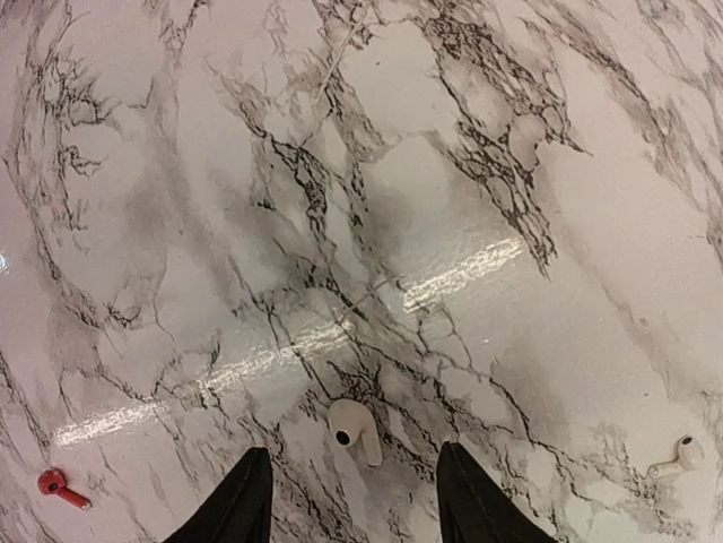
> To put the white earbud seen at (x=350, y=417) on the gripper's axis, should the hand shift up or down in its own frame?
down
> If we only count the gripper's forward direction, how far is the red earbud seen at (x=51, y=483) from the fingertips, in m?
0.016
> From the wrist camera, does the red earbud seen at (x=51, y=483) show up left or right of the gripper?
left
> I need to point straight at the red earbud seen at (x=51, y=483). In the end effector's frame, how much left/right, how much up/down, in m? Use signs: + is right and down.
(-0.158, 0.074)
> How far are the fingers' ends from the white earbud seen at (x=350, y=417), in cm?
4.7
